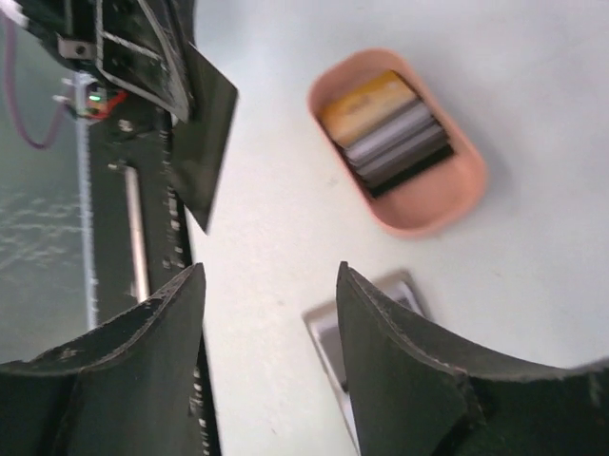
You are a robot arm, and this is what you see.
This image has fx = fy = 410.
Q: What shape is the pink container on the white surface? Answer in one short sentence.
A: It is a long oval with rounded ends.
Q: distance left right from fingers to the spot at x=207, y=123? A rough figure will do.
A: About 3 cm to the left, I think.
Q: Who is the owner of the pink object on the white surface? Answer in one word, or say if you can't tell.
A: Unknown
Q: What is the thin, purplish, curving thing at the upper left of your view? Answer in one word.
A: Cable
